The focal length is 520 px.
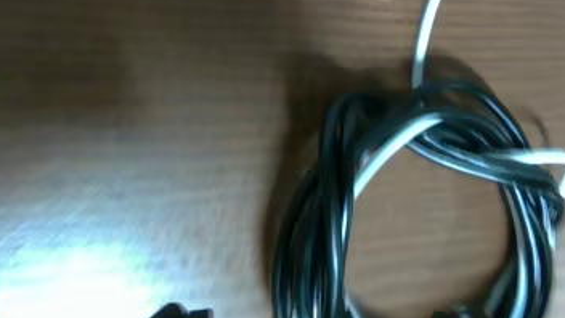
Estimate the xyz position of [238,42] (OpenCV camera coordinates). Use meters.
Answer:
(-0.012, -0.032, 0.144)

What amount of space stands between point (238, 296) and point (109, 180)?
0.053 m

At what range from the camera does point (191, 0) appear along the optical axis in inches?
5.37

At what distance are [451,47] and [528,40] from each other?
0.037 m

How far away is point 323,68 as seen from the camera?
155 millimetres

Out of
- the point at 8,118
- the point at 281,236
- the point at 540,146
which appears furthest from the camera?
the point at 540,146

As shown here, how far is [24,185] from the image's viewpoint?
0.131 m

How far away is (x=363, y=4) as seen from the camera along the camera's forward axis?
156 mm

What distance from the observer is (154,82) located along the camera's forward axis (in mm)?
137

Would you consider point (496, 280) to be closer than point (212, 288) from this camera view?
No

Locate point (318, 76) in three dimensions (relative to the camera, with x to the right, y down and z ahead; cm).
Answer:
(1.1, -2.5, 15.5)

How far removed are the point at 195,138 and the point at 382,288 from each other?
0.284 feet

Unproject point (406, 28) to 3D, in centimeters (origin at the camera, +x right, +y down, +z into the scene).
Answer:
(4.0, -4.2, 16.3)

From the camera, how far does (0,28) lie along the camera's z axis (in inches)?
4.80

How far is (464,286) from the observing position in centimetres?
19.8

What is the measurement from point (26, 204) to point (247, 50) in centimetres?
6.8

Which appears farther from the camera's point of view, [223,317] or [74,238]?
[223,317]

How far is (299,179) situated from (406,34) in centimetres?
5.8

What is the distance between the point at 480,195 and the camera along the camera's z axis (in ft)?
0.628

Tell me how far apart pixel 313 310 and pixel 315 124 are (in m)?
0.054

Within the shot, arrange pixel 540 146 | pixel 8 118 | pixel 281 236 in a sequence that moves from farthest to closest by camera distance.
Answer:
pixel 540 146
pixel 281 236
pixel 8 118

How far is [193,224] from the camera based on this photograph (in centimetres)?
15.0

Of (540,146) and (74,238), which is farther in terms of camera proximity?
(540,146)
